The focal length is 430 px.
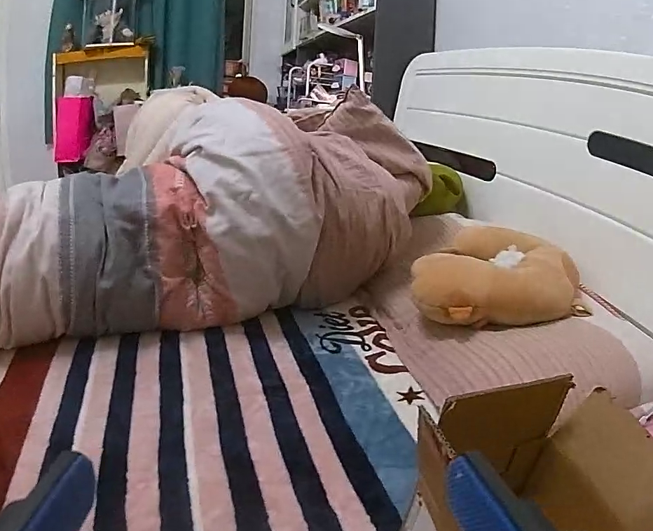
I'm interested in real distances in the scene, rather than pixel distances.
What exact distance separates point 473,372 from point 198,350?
0.399 metres

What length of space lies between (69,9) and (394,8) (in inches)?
82.79

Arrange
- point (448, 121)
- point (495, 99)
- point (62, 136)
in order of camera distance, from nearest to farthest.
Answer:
point (495, 99) → point (448, 121) → point (62, 136)

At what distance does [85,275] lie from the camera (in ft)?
1.781

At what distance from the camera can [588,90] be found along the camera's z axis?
74.9 cm

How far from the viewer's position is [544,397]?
30.6 centimetres

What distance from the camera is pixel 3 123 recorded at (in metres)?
2.248

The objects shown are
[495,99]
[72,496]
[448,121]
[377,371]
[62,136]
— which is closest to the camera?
[72,496]

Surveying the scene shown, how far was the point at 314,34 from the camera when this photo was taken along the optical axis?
2113 millimetres

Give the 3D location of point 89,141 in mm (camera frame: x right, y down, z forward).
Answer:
(-1408, -814, 2275)

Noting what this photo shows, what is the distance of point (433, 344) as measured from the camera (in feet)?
2.002

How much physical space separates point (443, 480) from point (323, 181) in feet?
1.635

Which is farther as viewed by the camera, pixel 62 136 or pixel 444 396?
pixel 62 136

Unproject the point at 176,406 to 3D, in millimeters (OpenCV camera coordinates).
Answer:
(-186, 174, 491)

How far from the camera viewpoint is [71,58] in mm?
2109

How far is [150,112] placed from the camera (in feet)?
6.023

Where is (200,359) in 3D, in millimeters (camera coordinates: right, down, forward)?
(-184, 136, 601)

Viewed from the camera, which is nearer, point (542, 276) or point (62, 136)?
point (542, 276)

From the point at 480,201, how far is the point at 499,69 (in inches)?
14.76

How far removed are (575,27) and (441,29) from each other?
66.2cm

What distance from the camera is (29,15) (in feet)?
6.729

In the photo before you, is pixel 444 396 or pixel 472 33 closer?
pixel 444 396

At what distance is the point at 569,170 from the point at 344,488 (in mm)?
791
